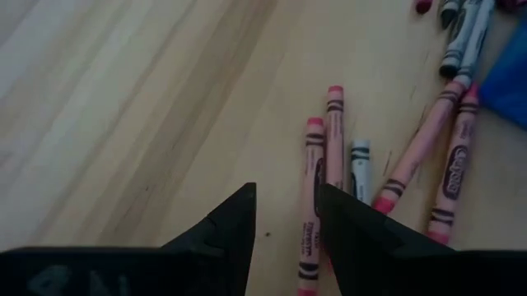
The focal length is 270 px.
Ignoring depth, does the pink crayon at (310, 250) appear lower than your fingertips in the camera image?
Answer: Yes.
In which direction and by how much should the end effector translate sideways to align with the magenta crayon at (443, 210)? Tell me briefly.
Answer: Something like 7.2 cm to the right.
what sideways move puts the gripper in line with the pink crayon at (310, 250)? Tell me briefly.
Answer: 1.0 cm to the right.
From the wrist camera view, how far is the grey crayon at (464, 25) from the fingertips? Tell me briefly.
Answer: I'd put it at 14.8 cm.
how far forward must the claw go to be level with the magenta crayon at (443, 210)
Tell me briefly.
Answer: The magenta crayon at (443, 210) is 0.9 cm ahead.
